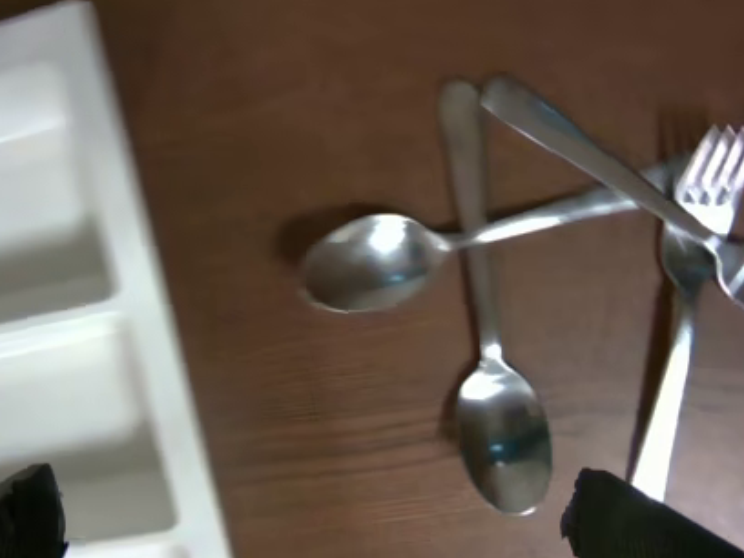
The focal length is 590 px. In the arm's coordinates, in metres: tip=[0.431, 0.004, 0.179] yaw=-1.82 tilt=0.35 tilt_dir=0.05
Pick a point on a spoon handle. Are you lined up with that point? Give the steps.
Spoon handle: pixel (462, 130)
Spot straight below the gripper: (357, 316)
Error right in the image ≈ 0.045 m
Error up in the image ≈ 0.085 m
Image right, in the arm's axes = (cos(yaw), sin(yaw)) = (cos(-1.82), sin(-1.82)) = (-0.247, -0.969)
Image up, in the arm's axes = (-sin(yaw), cos(yaw)) = (0.969, -0.247)
Move = error right · image right + error up · image up = 0.045 · (-0.247, -0.969) + 0.085 · (0.969, -0.247) = (0.071, -0.065) m
New position = tip + move = (0.431, 0.004) + (0.071, -0.065) = (0.502, -0.061) m
Length of the move = √(0.071² + (-0.065)²) = 0.096 m
Lined up (within 0.02 m)? 0.096 ≥ 0.02, so no
